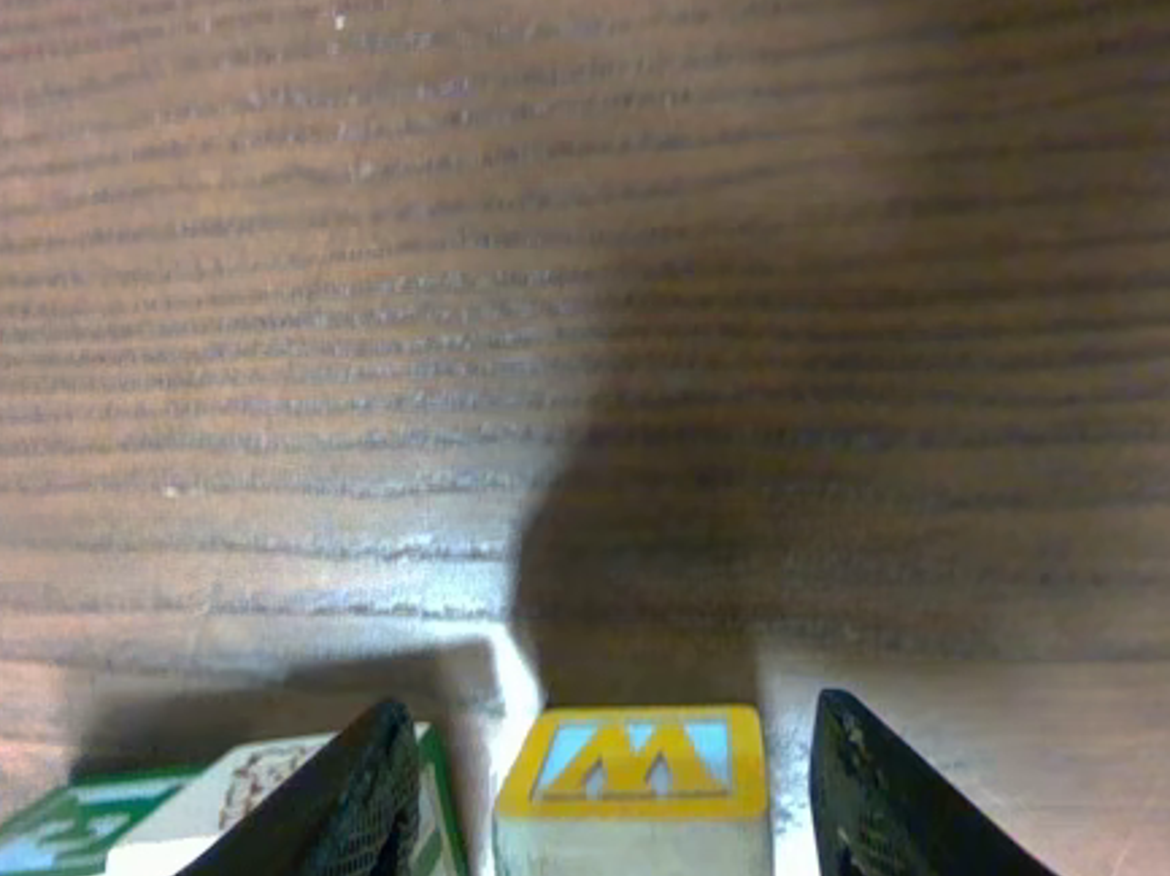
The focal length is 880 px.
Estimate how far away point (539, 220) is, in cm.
11.5
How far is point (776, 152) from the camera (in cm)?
11.0
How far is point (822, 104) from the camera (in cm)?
10.9
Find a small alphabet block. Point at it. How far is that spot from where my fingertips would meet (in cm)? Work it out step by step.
Where the fingertips would meet: at (598, 772), depth ≈ 9.5 cm
Small alphabet block: at (636, 793), depth ≈ 9.5 cm
Ahead = object depth - fingertip depth = 9.5 - 9.5 = 0.0 cm
Right of the fingertips ≈ 0.4 cm
Down from the fingertips ≈ 0.2 cm
Distance = sqrt(ahead^2 + right^2 + down^2) = sqrt(0.0^2 + 0.4^2 + 0.2^2) = 0.4 cm
